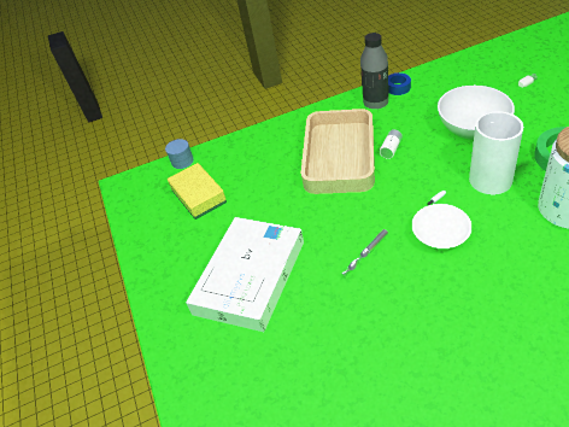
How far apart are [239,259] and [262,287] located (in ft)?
0.207

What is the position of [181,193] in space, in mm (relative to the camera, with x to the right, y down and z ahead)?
(-166, -33, 906)

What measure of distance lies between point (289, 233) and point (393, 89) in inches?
16.42

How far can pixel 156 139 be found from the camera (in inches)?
94.12

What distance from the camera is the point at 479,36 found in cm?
257.9

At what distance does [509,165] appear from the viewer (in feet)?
2.603

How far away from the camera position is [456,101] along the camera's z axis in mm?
970

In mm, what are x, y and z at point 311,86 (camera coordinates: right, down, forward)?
(129, -589, 2495)

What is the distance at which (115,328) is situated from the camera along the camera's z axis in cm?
174.8

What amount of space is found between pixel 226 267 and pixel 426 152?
0.403 m

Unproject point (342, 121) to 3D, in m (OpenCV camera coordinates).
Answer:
(0.111, -0.173, 1.006)

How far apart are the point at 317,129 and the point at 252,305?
1.343ft

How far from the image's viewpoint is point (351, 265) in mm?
777

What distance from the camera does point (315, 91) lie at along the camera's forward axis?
8.086 feet

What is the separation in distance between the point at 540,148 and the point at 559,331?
1.076 ft

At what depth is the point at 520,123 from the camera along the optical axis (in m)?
0.775

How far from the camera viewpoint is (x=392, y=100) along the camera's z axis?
1042 mm
